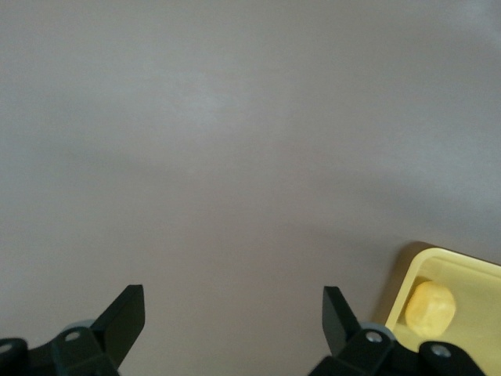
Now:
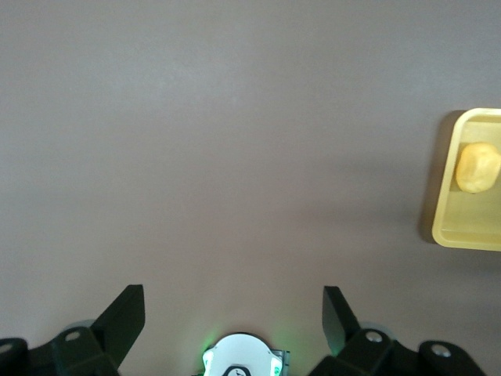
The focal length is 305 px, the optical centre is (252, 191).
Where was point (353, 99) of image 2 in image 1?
[314, 201]
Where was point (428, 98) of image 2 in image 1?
[393, 221]
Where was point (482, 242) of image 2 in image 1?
out of view
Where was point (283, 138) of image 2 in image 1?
[233, 222]
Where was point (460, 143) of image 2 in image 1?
[417, 276]
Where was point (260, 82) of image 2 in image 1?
[220, 159]
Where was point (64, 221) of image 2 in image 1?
out of view
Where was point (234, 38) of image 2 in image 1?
[203, 109]
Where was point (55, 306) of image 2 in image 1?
out of view
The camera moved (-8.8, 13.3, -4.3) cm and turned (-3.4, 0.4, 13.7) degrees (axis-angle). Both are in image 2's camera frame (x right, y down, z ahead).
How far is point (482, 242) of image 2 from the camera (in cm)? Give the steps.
In image 1: out of view, so can't triangulate
Estimated depth ≈ 58.0 cm
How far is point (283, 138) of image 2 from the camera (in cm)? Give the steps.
In image 1: (233, 222)
Lens distortion: small
With the camera's turn undone = (233, 222) rotated by (3.4, -0.4, -13.7) degrees = (237, 208)
Parallax in y = 208 − 138 = 70 px
Pixels from centre = 208 − 191 = 17 px
Depth = (focal length × move down − pixels from centre × move ahead) ÷ parallax = (305 × 13.3 − 17 × (-4.3)) ÷ 70 = (4056.5 − (-73.1)) ÷ 70 = 4129.6 ÷ 70 = 59.0 cm
